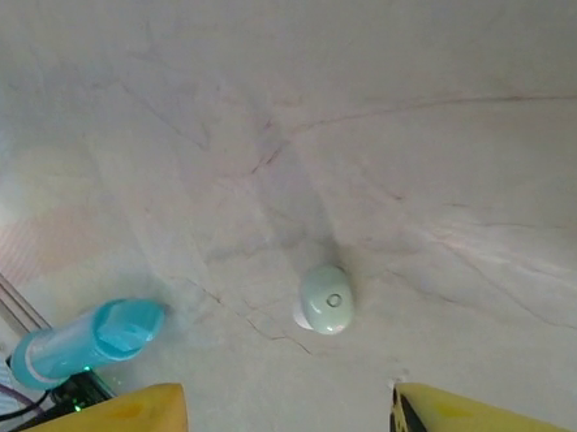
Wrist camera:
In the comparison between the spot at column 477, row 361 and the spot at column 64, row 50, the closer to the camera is the spot at column 477, row 361.
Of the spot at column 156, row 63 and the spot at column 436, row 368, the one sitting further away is the spot at column 156, row 63.
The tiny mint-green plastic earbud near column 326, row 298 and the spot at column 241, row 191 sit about 2.0 inches from each other.
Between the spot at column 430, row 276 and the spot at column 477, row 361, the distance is 1.0 inches.
